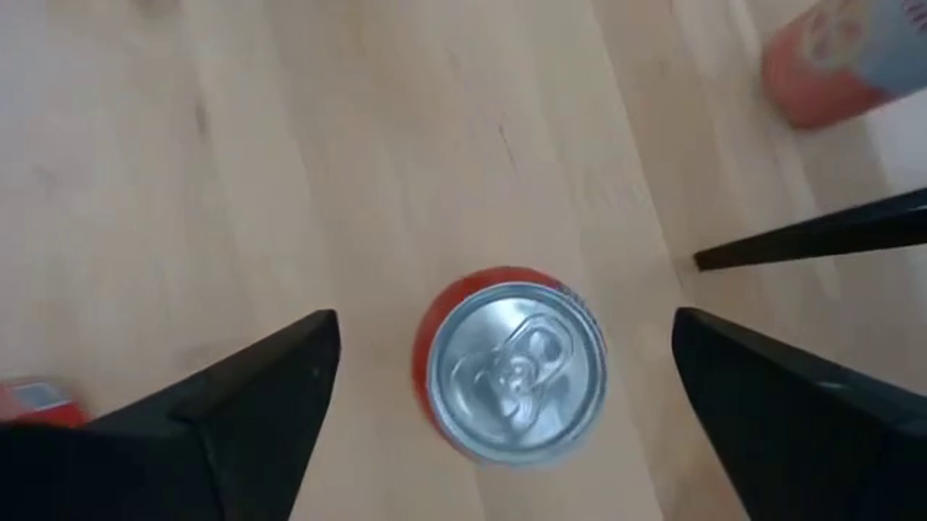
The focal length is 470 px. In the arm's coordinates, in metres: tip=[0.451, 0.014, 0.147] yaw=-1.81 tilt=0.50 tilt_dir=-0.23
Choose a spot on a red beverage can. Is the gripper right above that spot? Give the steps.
Red beverage can: pixel (517, 366)
Going straight down, the gripper lands at: (499, 338)
Gap right in the picture ≈ 0.005 m
Gap up in the picture ≈ -0.008 m
Picture right, in the arm's axes = (cos(yaw), sin(yaw)) = (cos(-1.81), sin(-1.81)) = (-0.237, -0.972)
Picture up, in the arm's axes = (-sin(yaw), cos(yaw)) = (0.972, -0.237)
Move = gap right × picture right + gap up × picture up = 0.005 × (-0.237, -0.972) + (-0.008) × (0.972, -0.237) = (-0.009, -0.003) m
New position = tip + move = (0.451, 0.014) + (-0.009, -0.003) = (0.442, 0.011) m
Distance to move = √((-0.009)² + (-0.003)²) = 0.009 m
Lined up (within 0.02 m)? 0.009 < 0.02, so yes
